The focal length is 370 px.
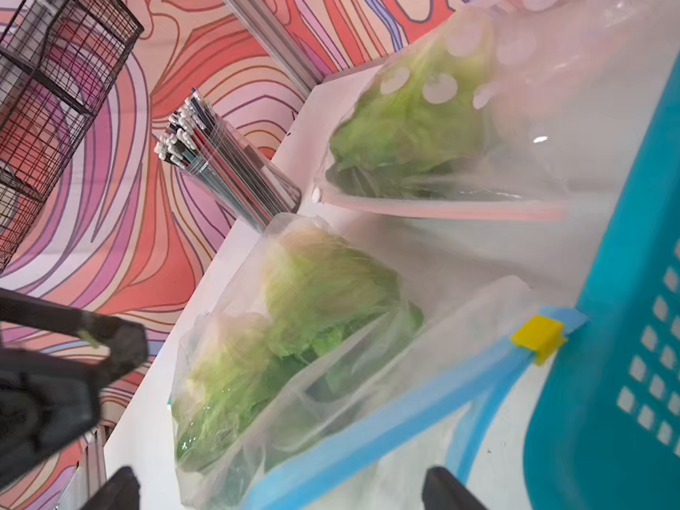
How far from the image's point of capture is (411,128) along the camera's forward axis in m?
0.30

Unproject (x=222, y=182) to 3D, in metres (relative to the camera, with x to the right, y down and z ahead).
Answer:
(-0.152, -0.086, 0.455)

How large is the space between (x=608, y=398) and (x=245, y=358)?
217 millimetres

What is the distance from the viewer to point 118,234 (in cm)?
56.6

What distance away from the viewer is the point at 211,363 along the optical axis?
0.959ft

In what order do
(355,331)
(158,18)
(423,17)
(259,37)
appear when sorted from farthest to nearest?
(259,37) > (158,18) > (423,17) > (355,331)

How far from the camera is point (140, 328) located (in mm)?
153

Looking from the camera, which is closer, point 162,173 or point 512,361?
point 512,361

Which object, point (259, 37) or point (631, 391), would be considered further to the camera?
point (259, 37)

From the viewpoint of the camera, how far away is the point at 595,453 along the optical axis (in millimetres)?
127

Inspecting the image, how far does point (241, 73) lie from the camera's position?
2.138 feet

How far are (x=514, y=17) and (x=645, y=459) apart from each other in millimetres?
282

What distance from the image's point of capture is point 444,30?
322mm

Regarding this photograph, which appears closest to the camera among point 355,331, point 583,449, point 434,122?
point 583,449

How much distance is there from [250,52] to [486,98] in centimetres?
50.5

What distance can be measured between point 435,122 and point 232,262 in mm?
373

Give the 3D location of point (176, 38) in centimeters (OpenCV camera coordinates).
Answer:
(-26.8, -32.7, 58.0)

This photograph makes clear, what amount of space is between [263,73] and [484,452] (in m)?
0.65

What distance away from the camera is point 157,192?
59.5 cm

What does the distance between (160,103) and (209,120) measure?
231mm

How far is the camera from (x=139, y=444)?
0.48 metres

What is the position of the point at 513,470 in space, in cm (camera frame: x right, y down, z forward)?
(9.5, 11.4, 22.1)

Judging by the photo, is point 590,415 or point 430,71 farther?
point 430,71
